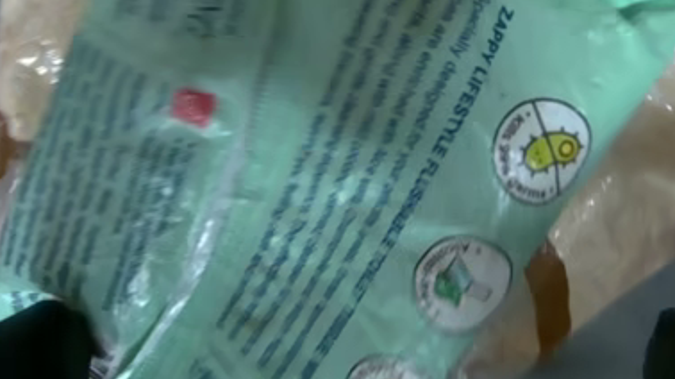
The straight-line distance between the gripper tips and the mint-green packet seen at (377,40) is 5 centimetres.
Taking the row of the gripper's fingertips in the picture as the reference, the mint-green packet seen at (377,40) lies above it.
